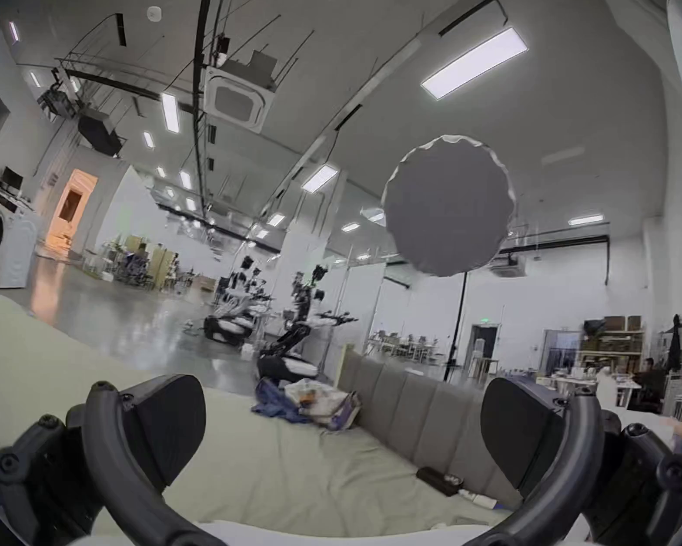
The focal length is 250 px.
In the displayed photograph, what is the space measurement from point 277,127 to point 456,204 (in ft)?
20.369

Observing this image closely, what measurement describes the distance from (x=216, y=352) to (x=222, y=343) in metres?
0.613

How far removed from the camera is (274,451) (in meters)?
0.672

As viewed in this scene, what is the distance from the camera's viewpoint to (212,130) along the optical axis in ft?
19.745

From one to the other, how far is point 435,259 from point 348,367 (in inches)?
31.00

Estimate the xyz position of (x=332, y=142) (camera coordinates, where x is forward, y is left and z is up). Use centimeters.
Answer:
(586.6, 22.4, 339.4)

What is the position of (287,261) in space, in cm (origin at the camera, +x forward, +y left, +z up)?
(644.4, 141.1, 31.0)

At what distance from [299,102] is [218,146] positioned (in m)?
3.550

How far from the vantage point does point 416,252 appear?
146.0 cm

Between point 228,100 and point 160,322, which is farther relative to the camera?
point 160,322

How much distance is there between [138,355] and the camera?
1854 mm

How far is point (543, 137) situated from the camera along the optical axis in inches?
131.32

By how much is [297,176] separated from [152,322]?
580.9 cm

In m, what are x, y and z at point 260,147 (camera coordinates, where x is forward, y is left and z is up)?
(6.561, 2.440, 3.744)

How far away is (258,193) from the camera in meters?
8.315

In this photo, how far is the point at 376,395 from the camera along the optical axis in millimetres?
1045

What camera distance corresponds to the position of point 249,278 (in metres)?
4.363

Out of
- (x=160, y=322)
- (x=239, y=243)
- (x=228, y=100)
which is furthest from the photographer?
(x=239, y=243)

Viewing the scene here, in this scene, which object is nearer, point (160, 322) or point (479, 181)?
point (479, 181)

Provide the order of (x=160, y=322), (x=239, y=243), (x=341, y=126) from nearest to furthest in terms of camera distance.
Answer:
(x=160, y=322) < (x=341, y=126) < (x=239, y=243)

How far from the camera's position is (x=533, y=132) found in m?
3.361

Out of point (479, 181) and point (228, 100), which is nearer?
point (479, 181)

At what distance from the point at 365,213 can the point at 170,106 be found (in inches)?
265.52
